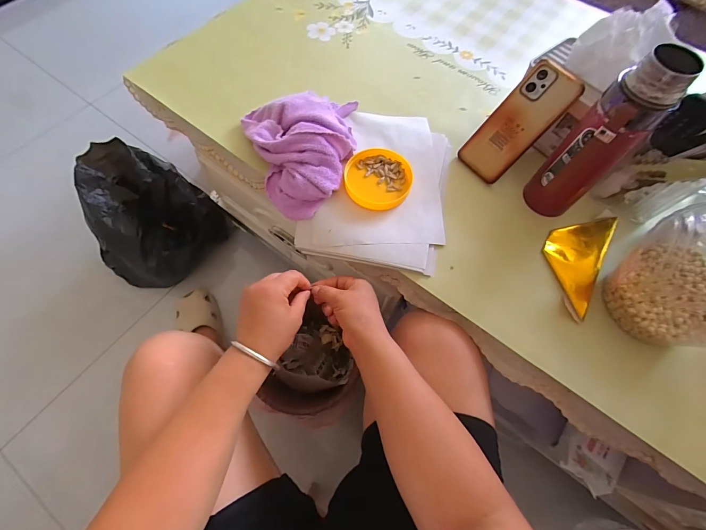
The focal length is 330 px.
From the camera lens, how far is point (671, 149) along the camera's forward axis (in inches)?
16.94

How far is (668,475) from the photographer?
392 mm

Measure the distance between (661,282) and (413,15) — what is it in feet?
2.124

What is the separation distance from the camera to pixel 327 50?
2.085 feet

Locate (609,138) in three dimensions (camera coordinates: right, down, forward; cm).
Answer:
(26.8, -13.2, 34.5)

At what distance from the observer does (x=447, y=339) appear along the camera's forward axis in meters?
0.418

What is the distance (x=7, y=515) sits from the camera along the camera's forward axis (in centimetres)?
72.6

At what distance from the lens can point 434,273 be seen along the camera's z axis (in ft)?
1.445

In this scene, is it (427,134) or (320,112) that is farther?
(427,134)

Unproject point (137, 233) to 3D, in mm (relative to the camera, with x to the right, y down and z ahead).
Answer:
(-544, -79, 833)

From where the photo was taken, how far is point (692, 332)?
387 millimetres

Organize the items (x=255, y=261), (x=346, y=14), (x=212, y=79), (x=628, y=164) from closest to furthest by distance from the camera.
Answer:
1. (x=628, y=164)
2. (x=212, y=79)
3. (x=346, y=14)
4. (x=255, y=261)

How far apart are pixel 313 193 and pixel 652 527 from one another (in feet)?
2.929

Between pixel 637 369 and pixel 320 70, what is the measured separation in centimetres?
68.0

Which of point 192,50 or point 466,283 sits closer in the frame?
point 466,283

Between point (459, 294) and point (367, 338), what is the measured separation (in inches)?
5.68

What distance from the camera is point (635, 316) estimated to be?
384 millimetres

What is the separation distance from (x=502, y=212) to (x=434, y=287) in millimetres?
168

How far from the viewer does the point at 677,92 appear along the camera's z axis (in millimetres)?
307

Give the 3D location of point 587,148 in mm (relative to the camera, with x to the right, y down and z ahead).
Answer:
(262, -130, 368)

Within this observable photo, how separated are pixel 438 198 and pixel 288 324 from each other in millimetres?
281

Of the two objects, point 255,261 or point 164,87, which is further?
point 255,261

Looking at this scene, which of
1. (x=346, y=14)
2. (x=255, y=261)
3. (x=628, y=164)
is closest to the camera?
(x=628, y=164)
